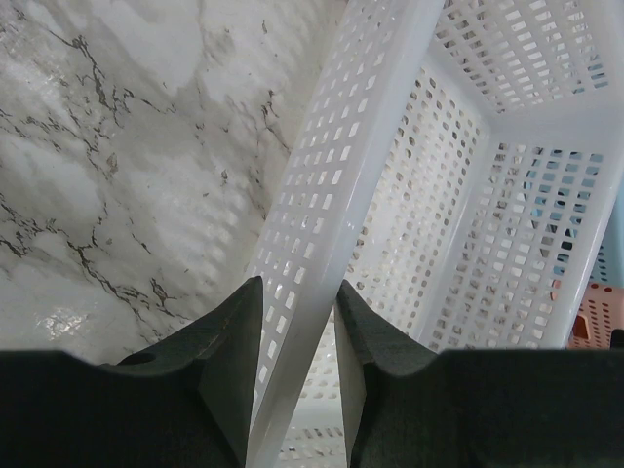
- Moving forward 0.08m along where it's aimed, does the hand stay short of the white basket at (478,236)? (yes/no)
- yes
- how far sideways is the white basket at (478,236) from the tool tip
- right 0.148m
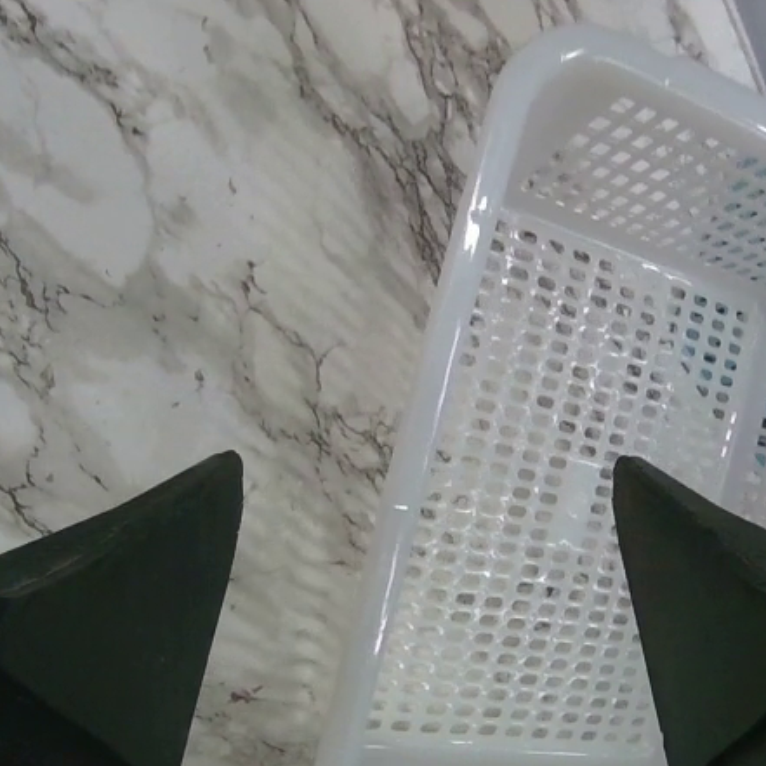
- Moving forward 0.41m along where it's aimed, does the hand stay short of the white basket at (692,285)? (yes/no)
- no
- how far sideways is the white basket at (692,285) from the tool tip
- right 0.134m
